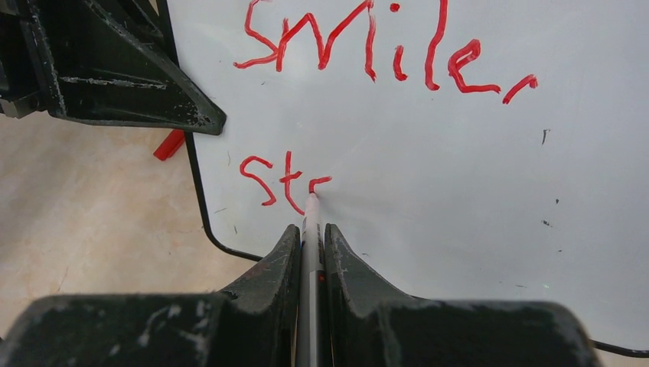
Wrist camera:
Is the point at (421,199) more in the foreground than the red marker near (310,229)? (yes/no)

no

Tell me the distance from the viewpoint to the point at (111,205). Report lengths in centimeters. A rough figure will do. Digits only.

31

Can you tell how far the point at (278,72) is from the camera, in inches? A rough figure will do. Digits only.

7

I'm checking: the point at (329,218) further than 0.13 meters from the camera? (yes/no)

yes

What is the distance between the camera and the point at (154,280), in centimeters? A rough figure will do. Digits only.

27

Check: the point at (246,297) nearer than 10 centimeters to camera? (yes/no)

yes

